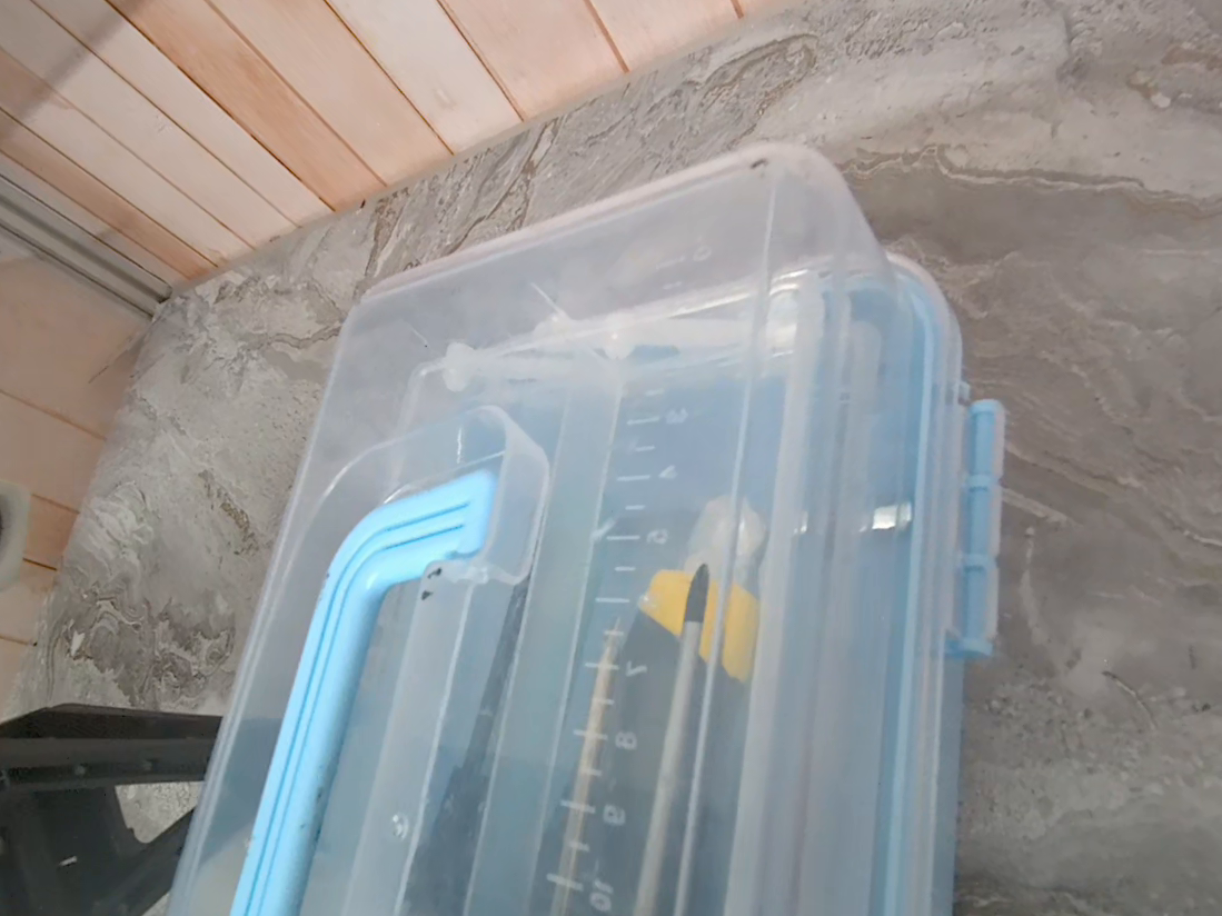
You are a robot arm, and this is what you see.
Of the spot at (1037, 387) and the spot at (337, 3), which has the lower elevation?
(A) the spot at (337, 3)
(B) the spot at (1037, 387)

(B) the spot at (1037, 387)

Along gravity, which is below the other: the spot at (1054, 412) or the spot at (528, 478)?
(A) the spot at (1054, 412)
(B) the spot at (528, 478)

(A) the spot at (1054, 412)

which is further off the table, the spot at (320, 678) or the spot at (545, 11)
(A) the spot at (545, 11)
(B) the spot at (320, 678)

(B) the spot at (320, 678)

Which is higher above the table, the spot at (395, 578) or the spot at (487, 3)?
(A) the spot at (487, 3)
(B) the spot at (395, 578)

(B) the spot at (395, 578)

